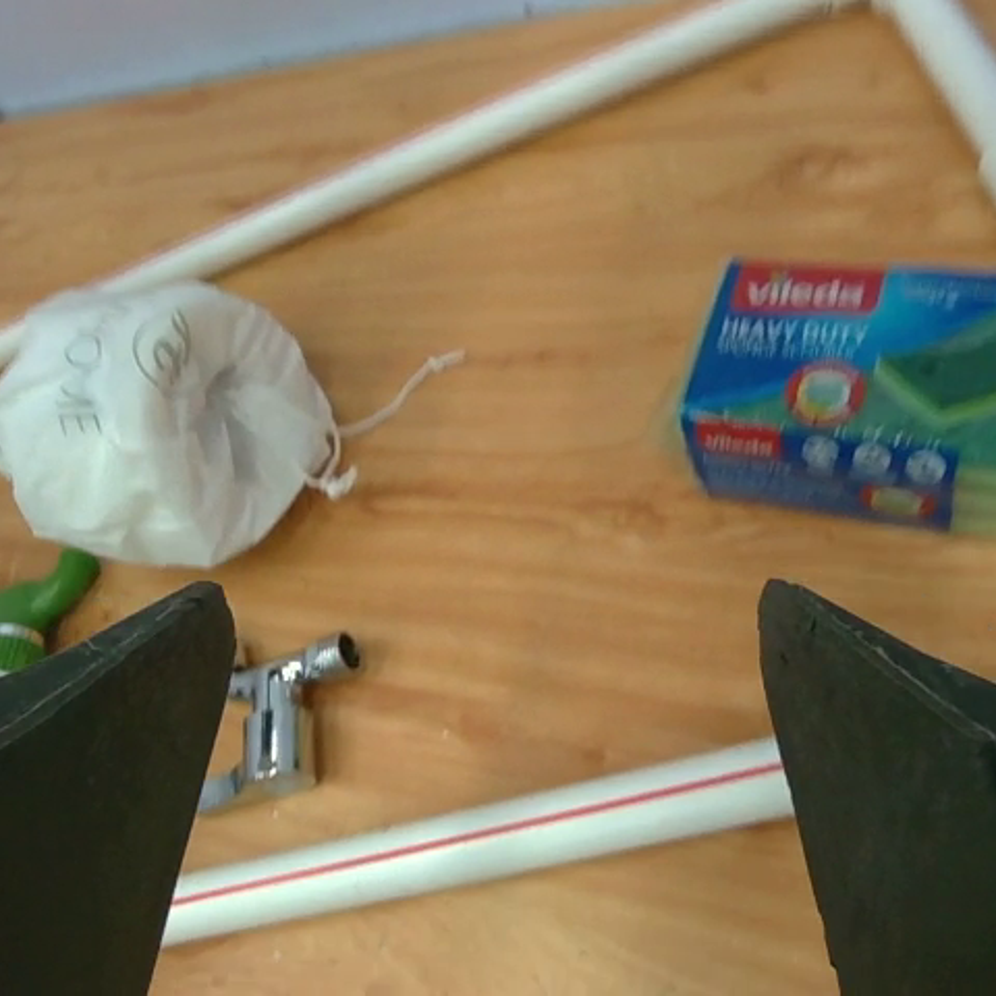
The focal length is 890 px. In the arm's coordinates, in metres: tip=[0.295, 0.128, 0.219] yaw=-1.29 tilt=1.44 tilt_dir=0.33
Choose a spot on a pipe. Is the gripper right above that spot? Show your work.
Pipe: at (478, 123)
Spot straight below the gripper: (683, 819)
Error right in the image ≈ -0.070 m
Error up in the image ≈ 0.376 m
Image right, in the arm's axes = (cos(yaw), sin(yaw)) = (cos(-1.29), sin(-1.29)) = (0.277, -0.961)
Image up, in the arm's axes = (-sin(yaw), cos(yaw)) = (0.961, 0.277)
Move = error right × image right + error up × image up = -0.070 × (0.277, -0.961) + 0.376 × (0.961, 0.277) = (0.342, 0.171) m
Target = tip + move = (0.295, 0.128) + (0.342, 0.171) = (0.637, 0.299) m
Distance to move = √(0.342² + 0.171²) = 0.382 m
Lined up (within 0.02 m)? 0.382 ≥ 0.02, so no
